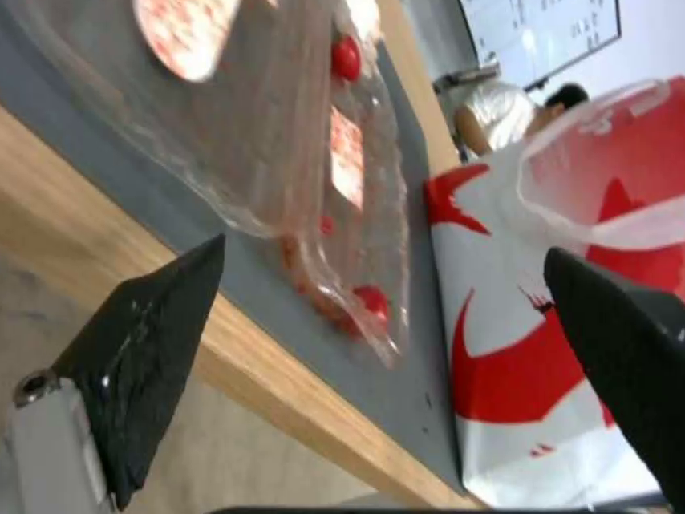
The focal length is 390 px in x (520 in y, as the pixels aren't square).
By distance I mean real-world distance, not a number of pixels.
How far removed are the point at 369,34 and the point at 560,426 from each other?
30.9 cm

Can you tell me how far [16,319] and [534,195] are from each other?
0.943m

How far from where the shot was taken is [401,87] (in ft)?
1.831

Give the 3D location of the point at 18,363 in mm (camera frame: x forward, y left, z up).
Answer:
(768, 630, -156)

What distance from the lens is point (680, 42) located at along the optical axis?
105.83 inches

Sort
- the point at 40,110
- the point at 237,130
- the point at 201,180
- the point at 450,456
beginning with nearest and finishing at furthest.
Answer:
the point at 40,110
the point at 201,180
the point at 237,130
the point at 450,456

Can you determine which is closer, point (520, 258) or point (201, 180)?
point (201, 180)

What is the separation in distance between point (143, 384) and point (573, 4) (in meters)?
3.397

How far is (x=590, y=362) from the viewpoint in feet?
0.325

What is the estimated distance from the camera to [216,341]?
0.504ft

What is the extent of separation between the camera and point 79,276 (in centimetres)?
12.3

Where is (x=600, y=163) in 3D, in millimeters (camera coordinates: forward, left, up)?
(338, -230, 62)

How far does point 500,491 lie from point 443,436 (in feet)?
0.241

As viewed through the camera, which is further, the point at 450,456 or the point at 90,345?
the point at 450,456

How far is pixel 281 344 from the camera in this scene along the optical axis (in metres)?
0.188

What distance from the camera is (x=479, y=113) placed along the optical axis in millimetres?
2054

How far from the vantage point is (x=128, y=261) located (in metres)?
0.129
